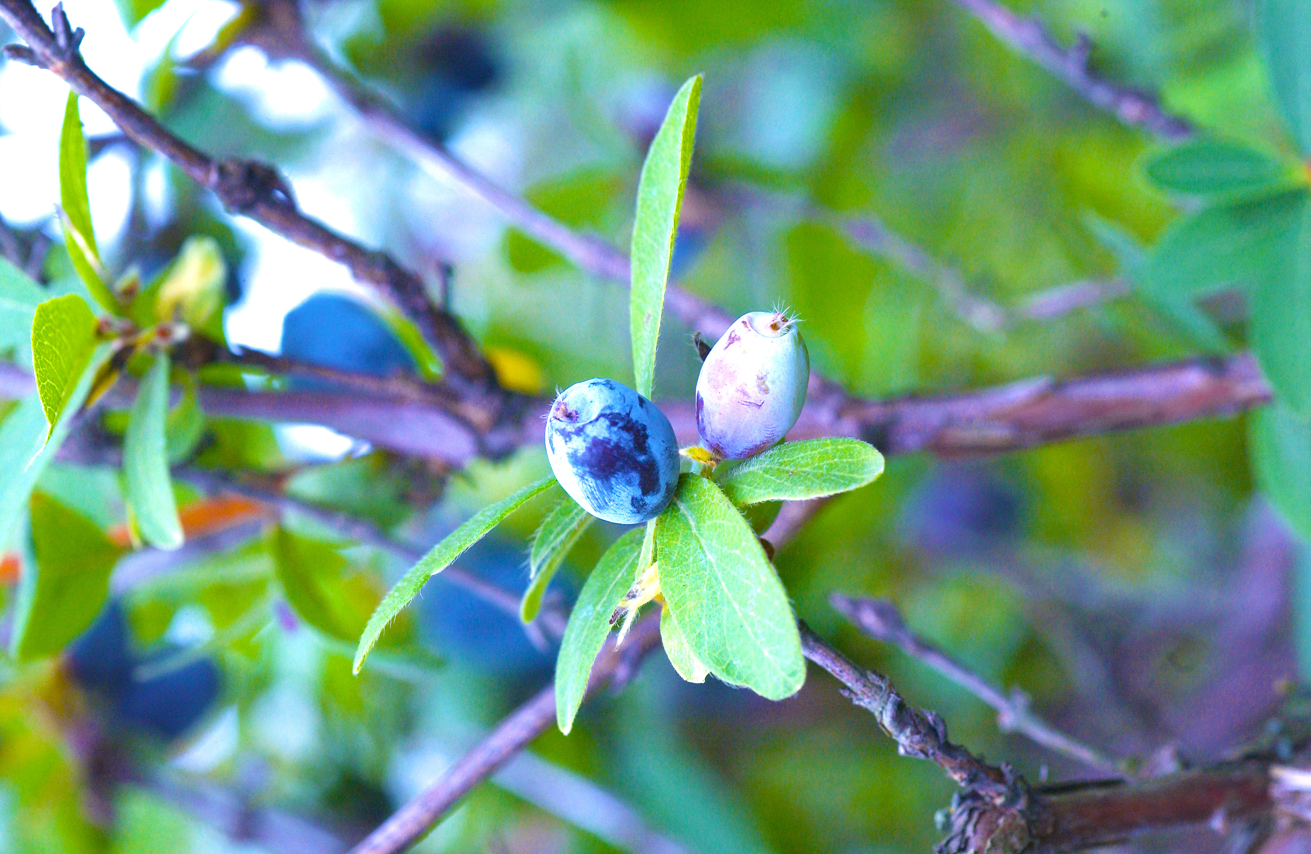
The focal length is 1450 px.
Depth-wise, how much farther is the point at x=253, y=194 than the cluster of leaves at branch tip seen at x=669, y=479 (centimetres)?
3.8 centimetres

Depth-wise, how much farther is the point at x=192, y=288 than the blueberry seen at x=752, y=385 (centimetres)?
5.9 centimetres

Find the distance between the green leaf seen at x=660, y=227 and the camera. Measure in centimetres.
12.7 centimetres

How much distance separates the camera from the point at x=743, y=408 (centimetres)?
12.1 centimetres

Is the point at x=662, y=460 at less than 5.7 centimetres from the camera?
No

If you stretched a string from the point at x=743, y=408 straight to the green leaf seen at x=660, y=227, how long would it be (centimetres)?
1.8 centimetres

